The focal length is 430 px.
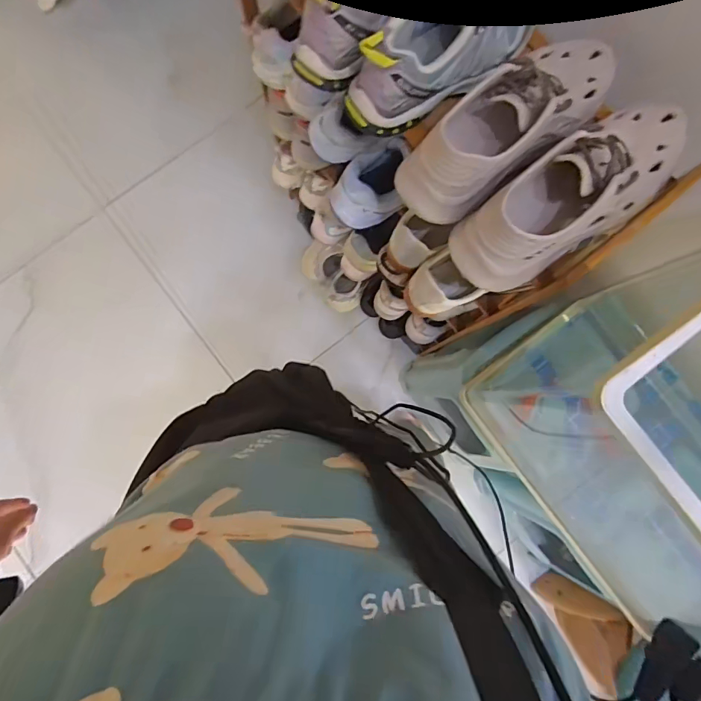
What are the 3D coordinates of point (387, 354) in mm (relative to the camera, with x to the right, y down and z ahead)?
(117, 13, 1352)

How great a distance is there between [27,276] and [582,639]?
1946 mm

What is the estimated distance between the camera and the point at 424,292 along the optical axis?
61.6 centimetres

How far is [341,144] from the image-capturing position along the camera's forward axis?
0.654 metres

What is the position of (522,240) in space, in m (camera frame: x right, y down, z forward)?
(0.174, -0.111, 0.432)

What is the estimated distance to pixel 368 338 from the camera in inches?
53.00

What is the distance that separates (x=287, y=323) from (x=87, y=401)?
2.304 feet

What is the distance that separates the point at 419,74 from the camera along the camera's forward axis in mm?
457

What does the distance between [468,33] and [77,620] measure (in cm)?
58.8

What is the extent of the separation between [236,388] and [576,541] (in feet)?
2.433

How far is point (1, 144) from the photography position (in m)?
1.785

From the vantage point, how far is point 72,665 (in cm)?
17.3

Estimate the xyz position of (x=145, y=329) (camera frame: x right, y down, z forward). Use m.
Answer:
(-0.695, -0.070, 1.452)

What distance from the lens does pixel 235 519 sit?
0.249 metres

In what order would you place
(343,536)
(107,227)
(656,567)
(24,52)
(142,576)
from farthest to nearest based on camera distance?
(24,52)
(107,227)
(656,567)
(343,536)
(142,576)

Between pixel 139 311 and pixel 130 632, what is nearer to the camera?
pixel 130 632

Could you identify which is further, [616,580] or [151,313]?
[151,313]

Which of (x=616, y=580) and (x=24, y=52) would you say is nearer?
(x=616, y=580)

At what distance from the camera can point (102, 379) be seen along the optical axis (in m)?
1.404

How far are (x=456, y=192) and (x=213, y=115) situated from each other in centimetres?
143.2

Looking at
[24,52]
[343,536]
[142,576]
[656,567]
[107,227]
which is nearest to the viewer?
[142,576]

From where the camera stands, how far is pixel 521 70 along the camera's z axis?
446 millimetres
